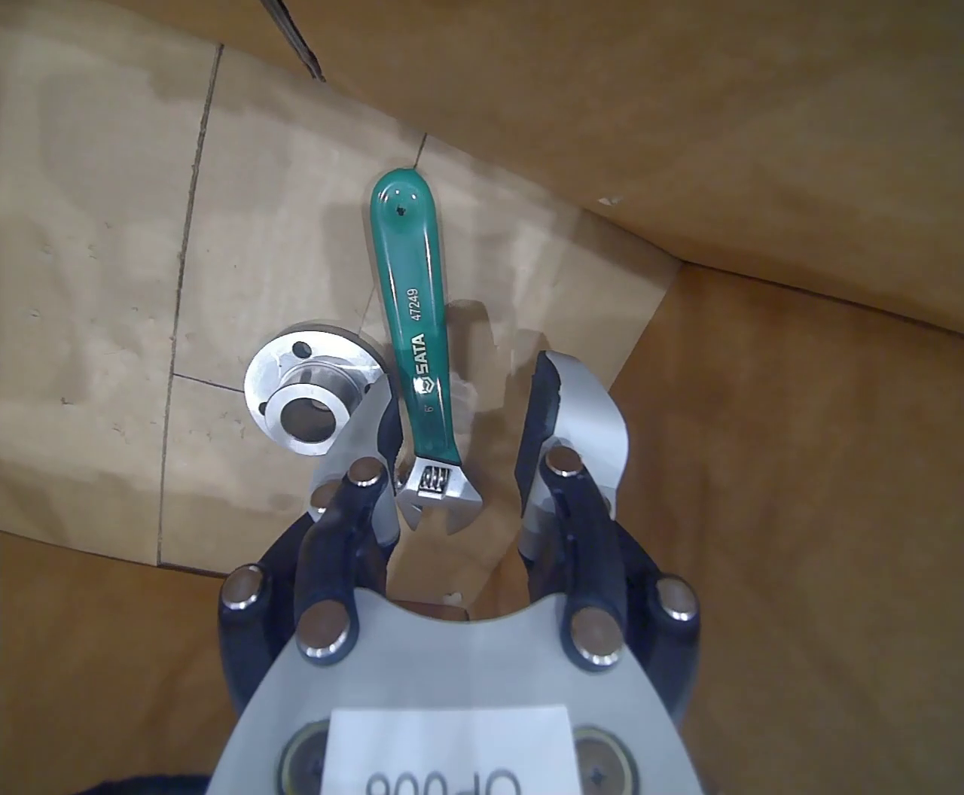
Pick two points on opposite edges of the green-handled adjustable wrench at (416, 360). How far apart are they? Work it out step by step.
Actual size: about 12.9 cm
Edges: (387, 173), (440, 505)
Apparent size = sqrt((440 - 387)^2 + (505 - 173)^2) = 336 px
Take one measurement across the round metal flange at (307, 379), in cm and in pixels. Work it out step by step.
Actual size: about 4.8 cm
Edges: (268, 436), (343, 329)
Apparent size = sqrt((343 - 268)^2 + (436 - 329)^2) = 131 px
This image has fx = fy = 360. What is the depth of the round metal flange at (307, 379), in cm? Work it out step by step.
Depth = focal length * actual size / apparent size = 360 * 4.8 / 131 = 13.2 cm
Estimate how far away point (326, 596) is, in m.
0.061
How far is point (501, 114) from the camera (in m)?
0.072
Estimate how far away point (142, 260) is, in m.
0.115
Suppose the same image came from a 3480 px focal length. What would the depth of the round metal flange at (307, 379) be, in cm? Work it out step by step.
Depth = focal length * actual size / apparent size = 3480 * 4.8 / 131 = 127.5 cm
